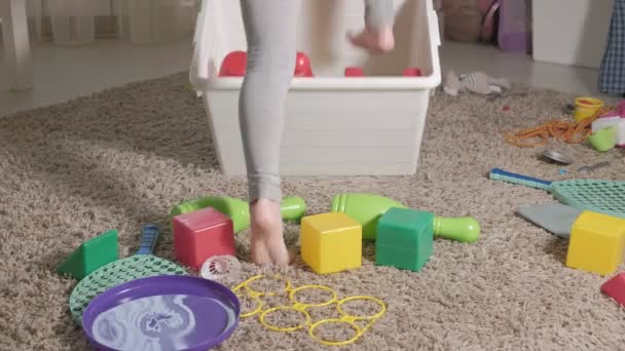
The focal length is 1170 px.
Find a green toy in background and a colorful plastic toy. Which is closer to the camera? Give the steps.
Green toy in background: at (382, 204), depth ≈ 167.8 cm
Colorful plastic toy: at (306, 308), depth ≈ 150.8 cm
Comparison: 150.8 < 167.8
Closer to the camera: colorful plastic toy
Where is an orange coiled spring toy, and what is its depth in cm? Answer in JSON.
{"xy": [555, 131], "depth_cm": 217.3}
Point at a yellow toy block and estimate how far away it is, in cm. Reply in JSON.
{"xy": [331, 242], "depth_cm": 157.0}
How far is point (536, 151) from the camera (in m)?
2.082
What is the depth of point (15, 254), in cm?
163.6
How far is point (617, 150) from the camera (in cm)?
208.3
